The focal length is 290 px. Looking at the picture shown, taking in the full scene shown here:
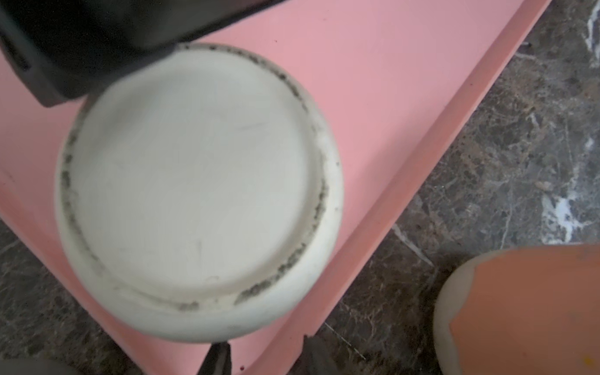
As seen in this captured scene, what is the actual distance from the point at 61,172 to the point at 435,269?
187mm

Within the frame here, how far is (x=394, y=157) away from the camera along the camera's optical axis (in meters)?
0.191

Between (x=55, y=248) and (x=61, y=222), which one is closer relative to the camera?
(x=61, y=222)

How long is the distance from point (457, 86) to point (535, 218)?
0.303 feet

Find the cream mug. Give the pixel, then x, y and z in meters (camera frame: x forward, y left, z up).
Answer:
[195, 185], at (0.074, 0.028, 0.001)

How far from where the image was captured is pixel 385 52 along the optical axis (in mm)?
206

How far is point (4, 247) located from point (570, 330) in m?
0.245

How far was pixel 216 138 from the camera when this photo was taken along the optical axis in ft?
0.257

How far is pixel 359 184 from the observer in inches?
7.18

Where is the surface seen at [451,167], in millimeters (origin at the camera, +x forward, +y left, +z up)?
(200, -96, 12)

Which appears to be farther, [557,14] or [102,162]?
[557,14]

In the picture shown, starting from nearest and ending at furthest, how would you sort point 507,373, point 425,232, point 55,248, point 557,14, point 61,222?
1. point 61,222
2. point 507,373
3. point 55,248
4. point 425,232
5. point 557,14

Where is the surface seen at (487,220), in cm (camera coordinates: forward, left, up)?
(19.6, -11.5, -1.9)

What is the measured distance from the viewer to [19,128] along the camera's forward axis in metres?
0.150

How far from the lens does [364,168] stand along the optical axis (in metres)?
0.185

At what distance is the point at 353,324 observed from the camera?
0.167m

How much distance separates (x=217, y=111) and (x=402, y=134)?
0.145 metres

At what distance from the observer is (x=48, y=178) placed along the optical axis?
0.148 meters
